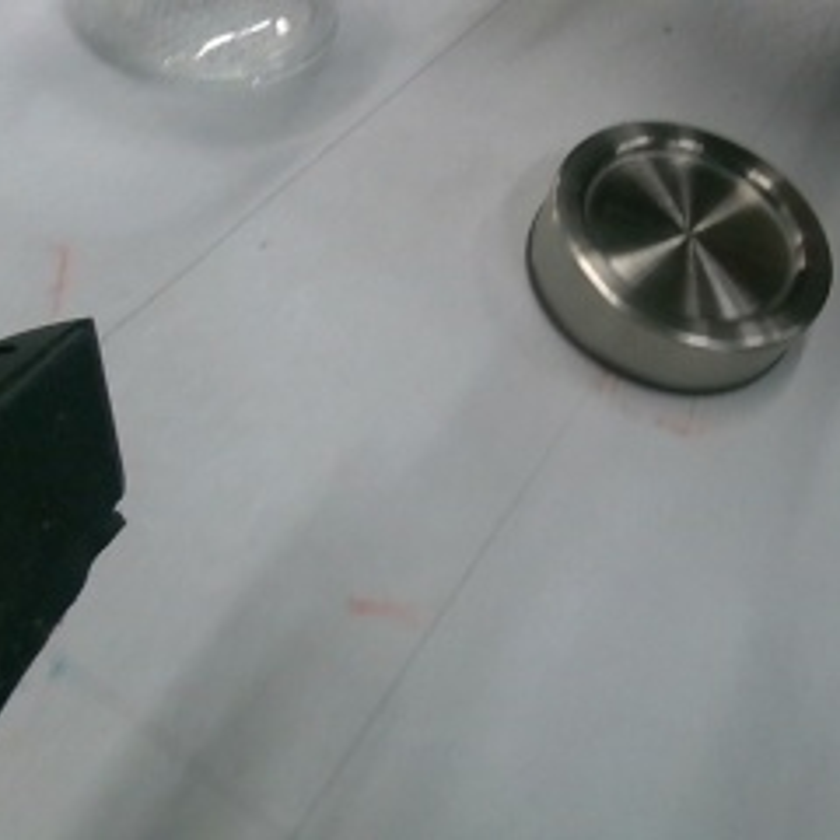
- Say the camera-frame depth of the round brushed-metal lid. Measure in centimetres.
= 18.5
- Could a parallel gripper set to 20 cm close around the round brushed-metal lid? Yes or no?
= yes
